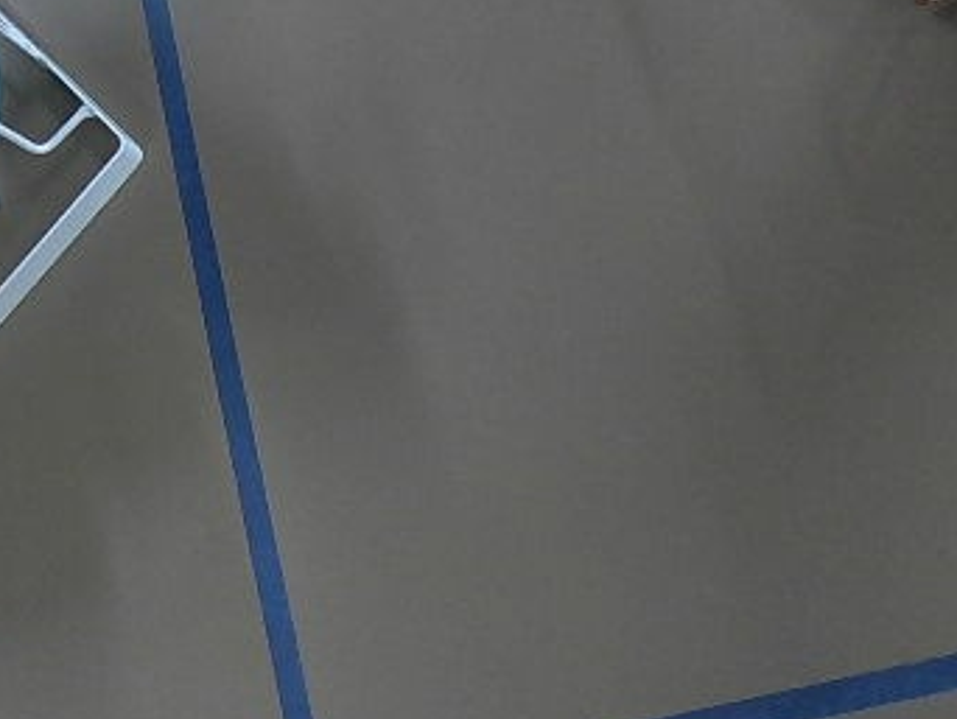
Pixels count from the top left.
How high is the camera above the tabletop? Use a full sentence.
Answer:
The camera is 407 mm above the tabletop.
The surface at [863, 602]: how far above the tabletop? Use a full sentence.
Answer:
Relative to the tabletop, the height of the surface at [863, 602] is 0 mm.
